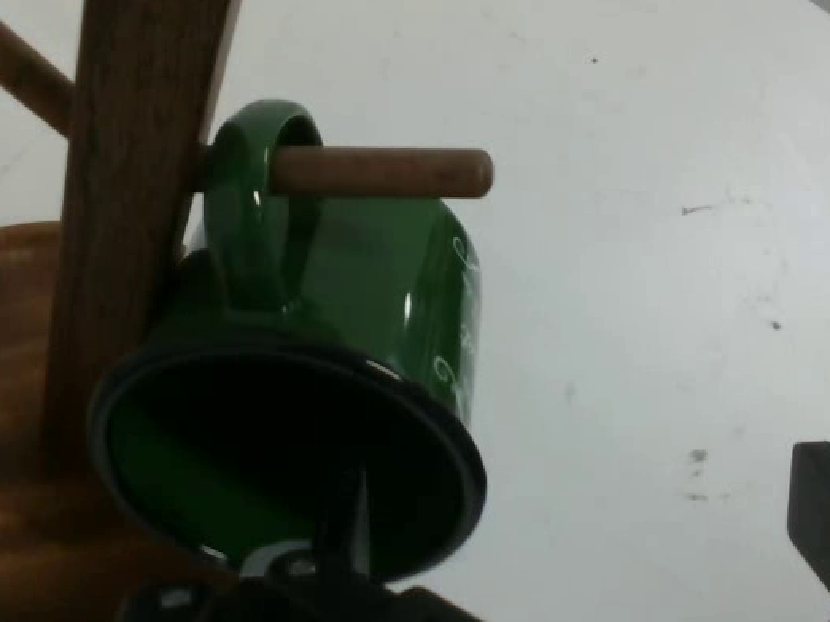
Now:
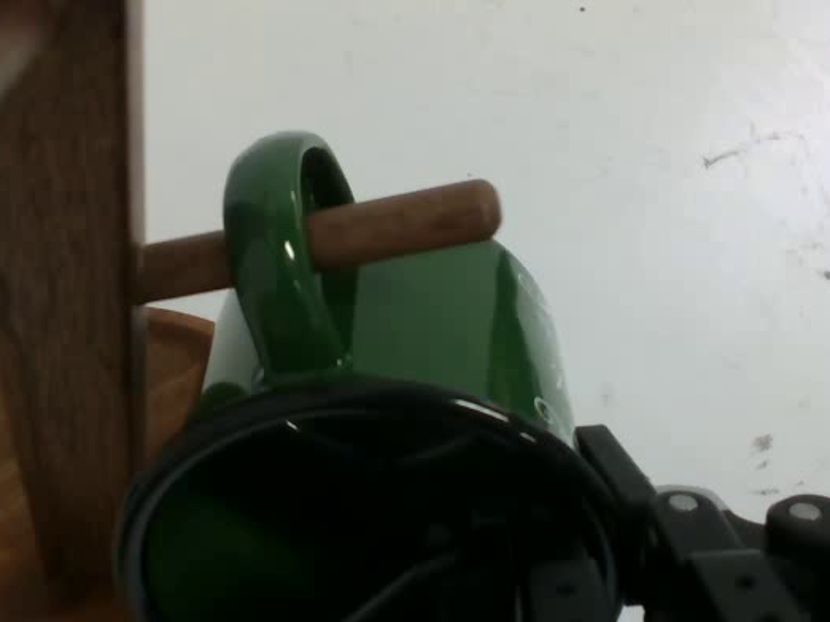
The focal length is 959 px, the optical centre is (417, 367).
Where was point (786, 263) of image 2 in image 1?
[741, 309]
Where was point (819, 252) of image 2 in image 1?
[770, 305]
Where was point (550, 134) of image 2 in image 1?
[553, 161]
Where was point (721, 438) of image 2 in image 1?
[662, 443]
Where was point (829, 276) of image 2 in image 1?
[776, 326]
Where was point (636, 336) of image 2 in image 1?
[602, 345]
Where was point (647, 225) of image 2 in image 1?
[626, 254]
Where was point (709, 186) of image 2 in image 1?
[684, 232]
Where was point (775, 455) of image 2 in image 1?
[707, 467]
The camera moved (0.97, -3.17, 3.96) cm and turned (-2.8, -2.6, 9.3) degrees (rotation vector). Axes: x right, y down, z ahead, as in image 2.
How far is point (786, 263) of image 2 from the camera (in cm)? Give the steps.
In image 1: (741, 309)
Lens distortion: small
With the camera's turn undone = (741, 309) rotated by (2.8, 2.6, -9.3) degrees = (774, 204)
Disparity in y = 204 - 263 = -59 px
Pixels from centre = 204 - 367 = -163 px
Depth = (focal length * move down - pixels from centre * move ahead) / disparity = (959 * (-3.17) - (-163) * 3.96) / (-59) = (-3040.03 - (-645.48)) / (-59) = -2394.55 / (-59) = 40.6 cm
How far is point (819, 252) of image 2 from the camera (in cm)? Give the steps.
In image 1: (770, 305)
Lens distortion: small
With the camera's turn undone = (770, 305) rotated by (2.8, 2.6, -9.3) degrees = (803, 195)
Disparity in y = 195 - 252 = -57 px
Pixels from centre = 195 - 367 = -172 px
Depth = (focal length * move down - pixels from centre * move ahead) / disparity = (959 * (-3.17) - (-172) * 3.96) / (-57) = (-3040.03 - (-681.12)) / (-57) = -2358.91 / (-57) = 41.4 cm
